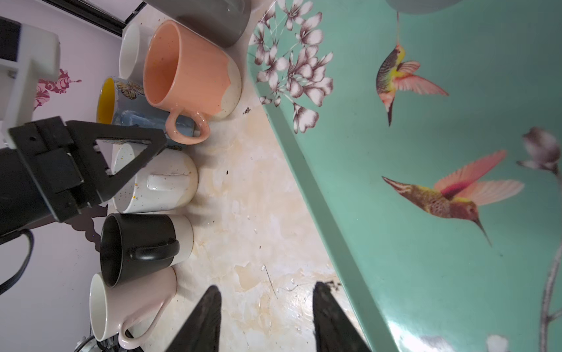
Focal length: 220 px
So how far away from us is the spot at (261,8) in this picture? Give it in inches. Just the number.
10.8
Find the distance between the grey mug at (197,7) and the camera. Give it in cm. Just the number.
24.0
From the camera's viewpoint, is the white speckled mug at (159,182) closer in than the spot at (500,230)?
no
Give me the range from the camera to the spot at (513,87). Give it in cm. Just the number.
14.2
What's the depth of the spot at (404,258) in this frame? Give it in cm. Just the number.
17.3
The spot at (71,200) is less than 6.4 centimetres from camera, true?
no
